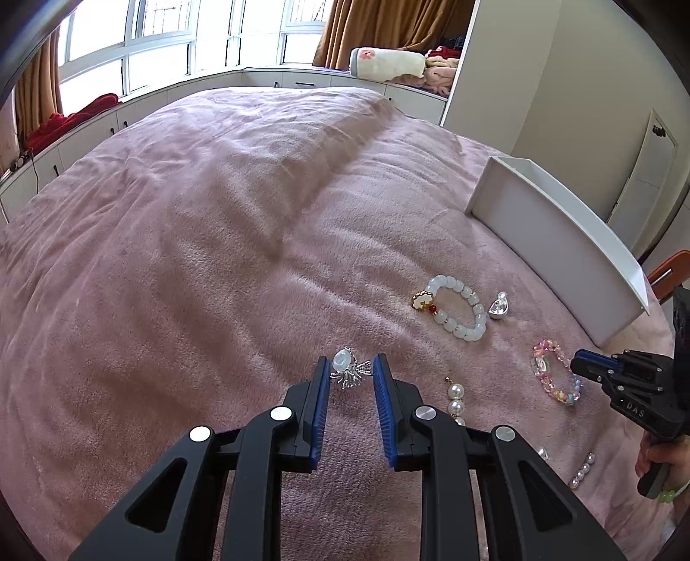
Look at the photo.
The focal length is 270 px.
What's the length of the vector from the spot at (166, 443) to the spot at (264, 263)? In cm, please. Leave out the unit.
15.0
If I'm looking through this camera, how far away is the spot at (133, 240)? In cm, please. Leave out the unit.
16.8
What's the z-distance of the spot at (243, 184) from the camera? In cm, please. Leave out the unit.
22.5
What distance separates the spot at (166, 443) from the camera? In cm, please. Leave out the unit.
10.9
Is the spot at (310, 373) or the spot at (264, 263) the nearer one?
spot at (310, 373)
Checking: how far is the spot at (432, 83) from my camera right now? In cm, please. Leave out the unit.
114.5
